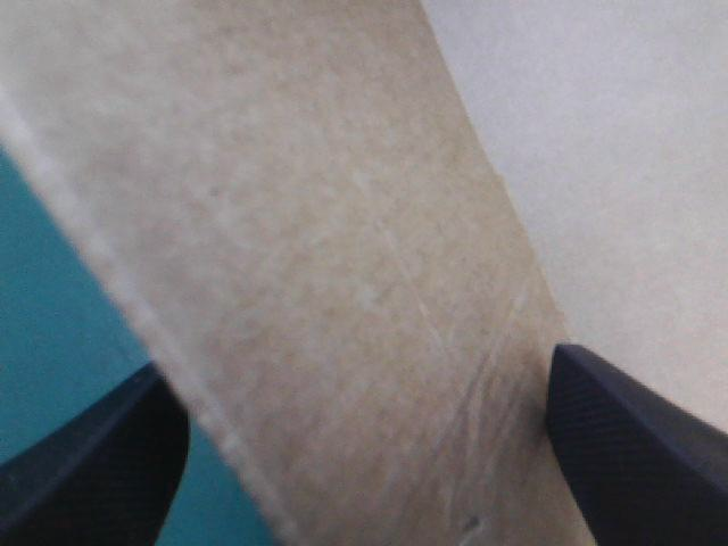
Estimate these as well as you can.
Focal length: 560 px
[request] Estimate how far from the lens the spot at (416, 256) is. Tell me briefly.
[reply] The spot at (416, 256) sits 107 millimeters from the camera.
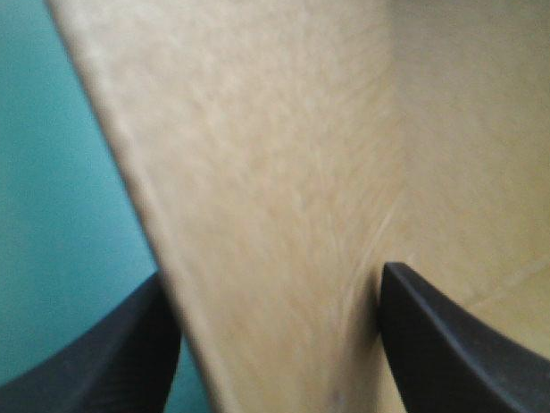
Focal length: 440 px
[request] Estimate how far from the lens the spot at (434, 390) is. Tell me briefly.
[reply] The spot at (434, 390) sits 88 millimeters from the camera.
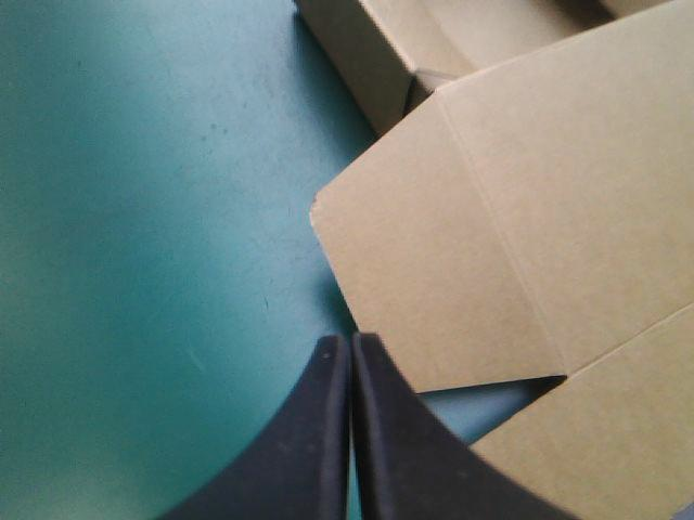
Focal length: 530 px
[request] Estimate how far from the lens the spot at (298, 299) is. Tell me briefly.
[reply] The spot at (298, 299) sits 347 millimeters from the camera.
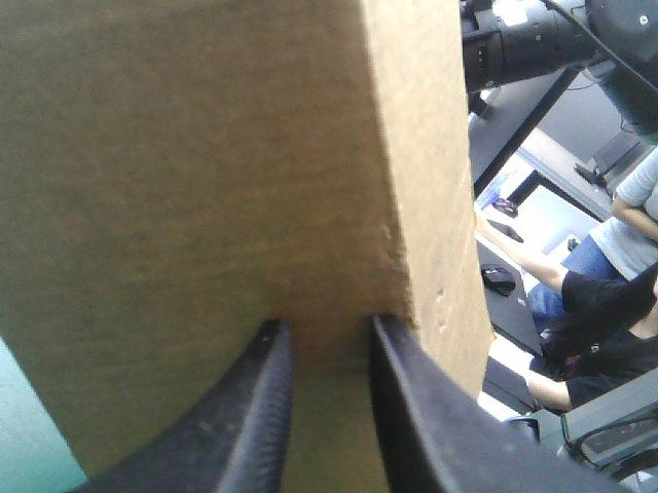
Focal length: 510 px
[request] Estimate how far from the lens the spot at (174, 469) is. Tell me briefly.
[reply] The spot at (174, 469) sits 63 millimeters from the camera.
